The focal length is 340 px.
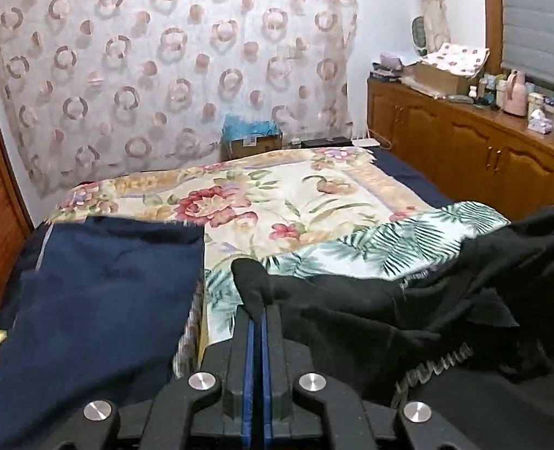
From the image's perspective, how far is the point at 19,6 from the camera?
45.01 inches

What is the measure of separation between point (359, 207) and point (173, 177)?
0.720 meters

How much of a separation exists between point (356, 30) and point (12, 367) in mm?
2290

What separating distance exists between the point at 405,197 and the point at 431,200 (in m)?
0.099

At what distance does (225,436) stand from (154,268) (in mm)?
242

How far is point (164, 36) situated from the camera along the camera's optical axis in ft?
5.184

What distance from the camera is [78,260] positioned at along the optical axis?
0.281m

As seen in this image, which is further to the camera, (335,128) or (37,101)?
(335,128)

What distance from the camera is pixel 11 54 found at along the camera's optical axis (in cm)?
125.6

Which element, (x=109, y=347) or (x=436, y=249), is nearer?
(x=109, y=347)

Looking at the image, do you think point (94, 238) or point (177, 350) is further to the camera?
point (94, 238)

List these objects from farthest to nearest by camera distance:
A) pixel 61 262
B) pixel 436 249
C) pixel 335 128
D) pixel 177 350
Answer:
pixel 335 128 → pixel 436 249 → pixel 61 262 → pixel 177 350

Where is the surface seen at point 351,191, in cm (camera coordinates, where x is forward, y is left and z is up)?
(116.2, -25.8, 11.7)

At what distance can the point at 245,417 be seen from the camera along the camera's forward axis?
0.227 ft

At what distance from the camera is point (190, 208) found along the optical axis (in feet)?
3.522

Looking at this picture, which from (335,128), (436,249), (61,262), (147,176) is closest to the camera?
(61,262)

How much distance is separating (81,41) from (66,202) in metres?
0.996

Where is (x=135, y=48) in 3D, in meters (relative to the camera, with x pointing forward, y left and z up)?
(1.553, 0.756, 0.969)

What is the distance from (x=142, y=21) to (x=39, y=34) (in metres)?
0.601

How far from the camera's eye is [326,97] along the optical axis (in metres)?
2.024

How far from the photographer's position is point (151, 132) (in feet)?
5.946

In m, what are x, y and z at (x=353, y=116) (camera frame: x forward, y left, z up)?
(2.171, -0.518, 0.734)

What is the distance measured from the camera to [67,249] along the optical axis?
28.9 centimetres
